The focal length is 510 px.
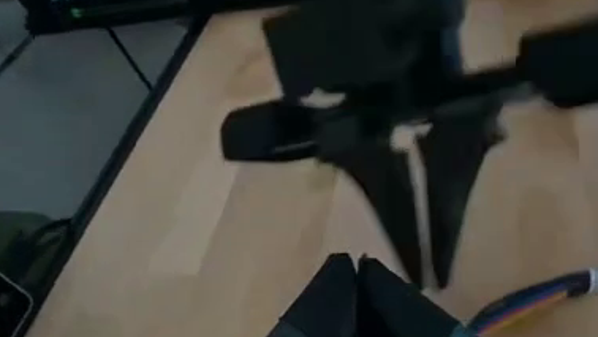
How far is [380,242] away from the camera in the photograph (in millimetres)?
347

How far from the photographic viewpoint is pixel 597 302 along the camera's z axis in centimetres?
28.2

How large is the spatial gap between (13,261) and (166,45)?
1.063ft

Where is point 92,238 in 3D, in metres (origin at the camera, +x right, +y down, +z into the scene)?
(-0.166, 0.056, 0.414)

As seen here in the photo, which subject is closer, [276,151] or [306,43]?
[306,43]

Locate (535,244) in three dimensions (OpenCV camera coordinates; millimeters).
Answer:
(147, 47, 317)

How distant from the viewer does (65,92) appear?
81.73 inches

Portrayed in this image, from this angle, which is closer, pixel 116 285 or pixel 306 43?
pixel 306 43

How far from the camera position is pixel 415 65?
22.1 cm

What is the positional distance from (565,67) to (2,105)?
7.717ft

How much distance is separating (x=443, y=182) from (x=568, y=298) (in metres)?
0.13

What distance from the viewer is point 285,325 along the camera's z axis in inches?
2.91

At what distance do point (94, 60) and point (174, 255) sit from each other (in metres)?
2.05

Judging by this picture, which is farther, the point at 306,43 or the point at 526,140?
the point at 526,140

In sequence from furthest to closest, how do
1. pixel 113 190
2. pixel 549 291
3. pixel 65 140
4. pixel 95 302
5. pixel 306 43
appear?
1. pixel 65 140
2. pixel 113 190
3. pixel 95 302
4. pixel 549 291
5. pixel 306 43

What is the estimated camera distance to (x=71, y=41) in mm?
2374

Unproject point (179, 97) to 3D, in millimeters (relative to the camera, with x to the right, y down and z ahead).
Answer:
(-121, -72, 526)

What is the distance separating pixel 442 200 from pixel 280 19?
0.347 feet

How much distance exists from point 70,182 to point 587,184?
5.270ft

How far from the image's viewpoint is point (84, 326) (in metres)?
0.36

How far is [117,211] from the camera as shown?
1.412ft

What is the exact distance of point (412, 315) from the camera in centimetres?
7.7

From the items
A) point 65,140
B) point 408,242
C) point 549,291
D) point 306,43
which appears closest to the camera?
point 306,43
